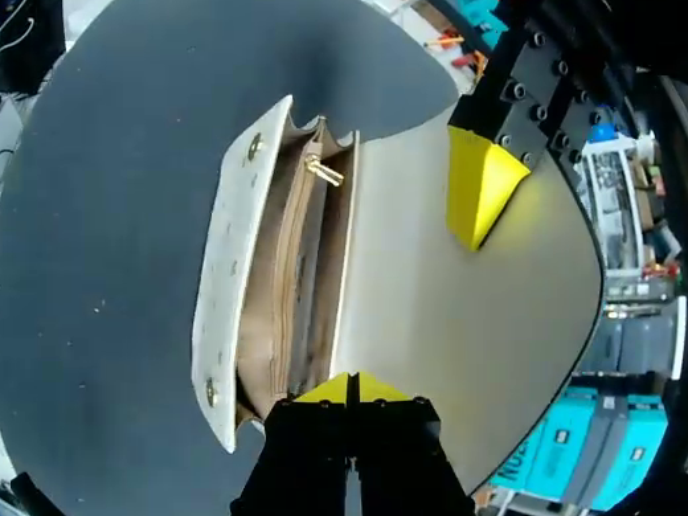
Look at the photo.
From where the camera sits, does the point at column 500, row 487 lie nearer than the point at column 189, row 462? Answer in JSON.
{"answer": false}

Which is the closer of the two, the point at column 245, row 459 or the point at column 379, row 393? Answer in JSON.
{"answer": "point at column 379, row 393"}

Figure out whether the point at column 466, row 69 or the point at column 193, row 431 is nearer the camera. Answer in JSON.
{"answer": "point at column 193, row 431"}

